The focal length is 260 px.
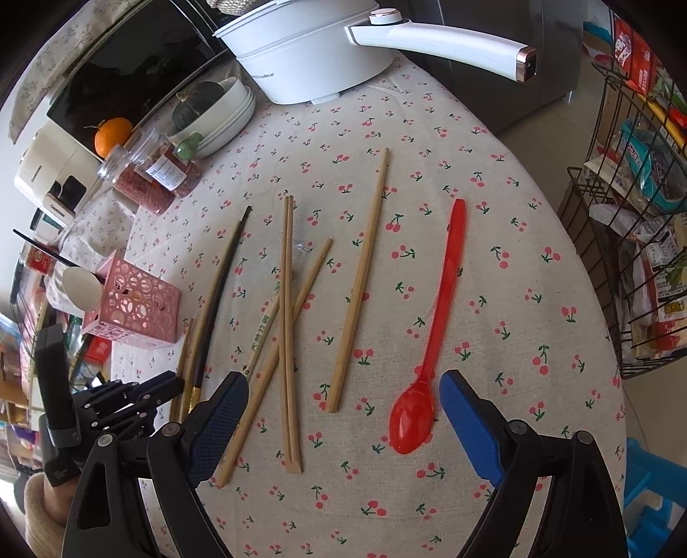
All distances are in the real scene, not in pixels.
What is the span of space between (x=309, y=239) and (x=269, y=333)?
0.287 ft

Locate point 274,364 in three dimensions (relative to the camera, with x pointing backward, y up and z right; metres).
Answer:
(-0.197, -0.048, -0.055)

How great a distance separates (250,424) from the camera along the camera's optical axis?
0.618ft

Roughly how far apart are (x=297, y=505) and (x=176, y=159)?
1.422 ft

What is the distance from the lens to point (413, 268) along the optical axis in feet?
0.610

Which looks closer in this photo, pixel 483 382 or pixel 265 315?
pixel 483 382

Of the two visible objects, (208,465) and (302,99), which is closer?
(208,465)

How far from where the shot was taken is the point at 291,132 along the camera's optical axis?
0.293 m

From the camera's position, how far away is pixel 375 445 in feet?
0.508

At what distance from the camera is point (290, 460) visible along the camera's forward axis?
16.4 centimetres

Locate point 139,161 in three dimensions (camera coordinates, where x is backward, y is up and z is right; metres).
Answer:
(-0.245, 0.196, -0.287)

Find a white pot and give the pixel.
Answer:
(309, 56)

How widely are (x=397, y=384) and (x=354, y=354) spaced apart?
0.121ft

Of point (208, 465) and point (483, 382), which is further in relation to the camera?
point (483, 382)

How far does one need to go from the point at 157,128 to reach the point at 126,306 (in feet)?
1.587

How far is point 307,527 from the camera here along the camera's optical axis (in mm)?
144

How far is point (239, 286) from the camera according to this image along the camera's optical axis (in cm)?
23.7

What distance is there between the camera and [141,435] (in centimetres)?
13.5
